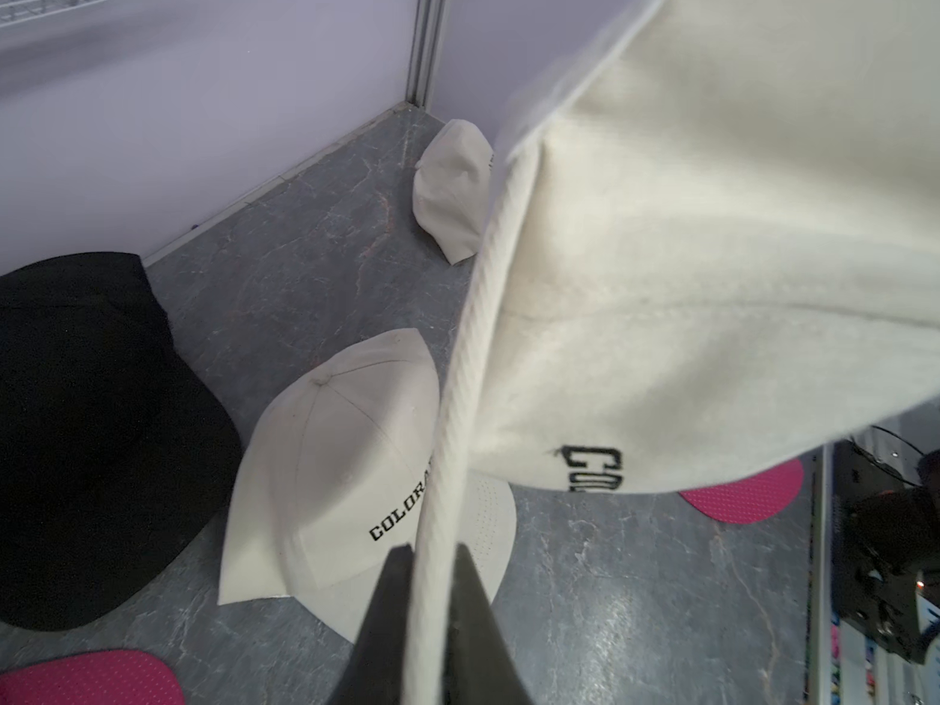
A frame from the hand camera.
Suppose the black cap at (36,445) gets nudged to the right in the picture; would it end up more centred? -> yes
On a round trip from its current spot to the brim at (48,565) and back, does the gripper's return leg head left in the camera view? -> no
